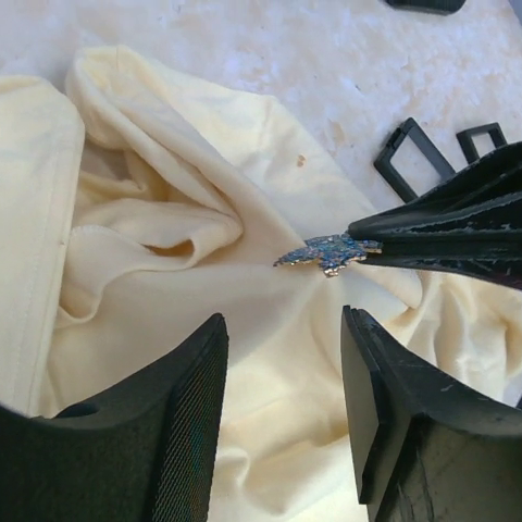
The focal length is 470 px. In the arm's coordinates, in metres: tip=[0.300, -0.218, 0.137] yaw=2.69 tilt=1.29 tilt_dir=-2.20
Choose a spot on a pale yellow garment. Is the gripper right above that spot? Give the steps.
Pale yellow garment: pixel (33, 252)
Where the gripper would land: (169, 368)
Error right in the picture ≈ -0.073 m
Error up in the picture ≈ 0.034 m
Picture right, in the arm's axes = (cos(yaw), sin(yaw)) = (cos(2.69), sin(2.69)) = (-0.900, 0.436)
Picture up, in the arm's axes = (-sin(yaw), cos(yaw)) = (-0.436, -0.900)
Move = error right × picture right + error up × picture up = -0.073 × (-0.900, 0.436) + 0.034 × (-0.436, -0.900) = (0.051, -0.062) m
New position = tip + move = (0.300, -0.218) + (0.051, -0.062) = (0.351, -0.280) m
Length of the move = √(0.051² + (-0.062)²) = 0.080 m
Lined up (within 0.02 m)? 0.080 ≥ 0.02, so no
